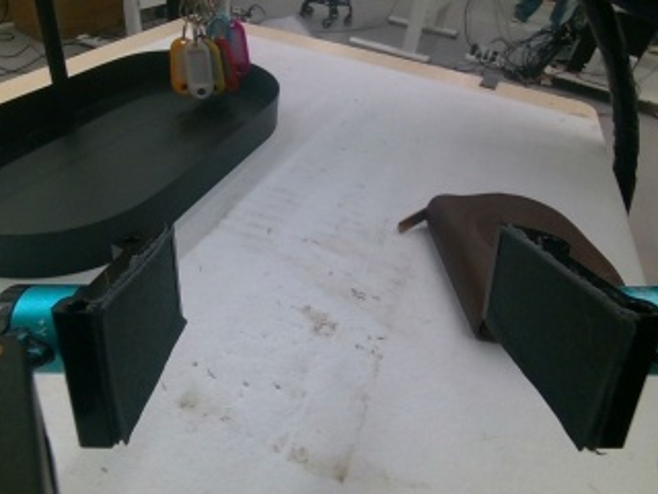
When pixel 149,114 and pixel 138,223 are compared by camera distance, the farther is pixel 149,114.
Pixel 399,184 and the pouch located at 463,233 differ in depth, and the closer of them is the pouch located at 463,233.
The picture puts pixel 410,23 at a depth of 268.4 cm.
Between the pouch located at 463,233 and pixel 410,23, the distance is 278.4 cm.
Seen from the camera, pixel 513,42 lies at a depth of 282.4 cm.
The z-distance from the camera to pixel 377,38 is 285.7 cm.
Relative to the camera, pixel 587,248 sits at a depth of 26.7 cm.
